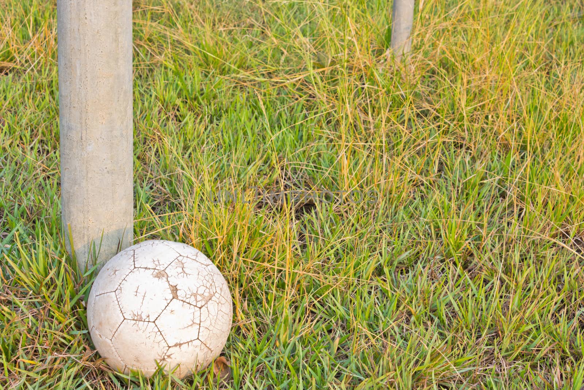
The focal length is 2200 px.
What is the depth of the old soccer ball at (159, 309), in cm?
338.2
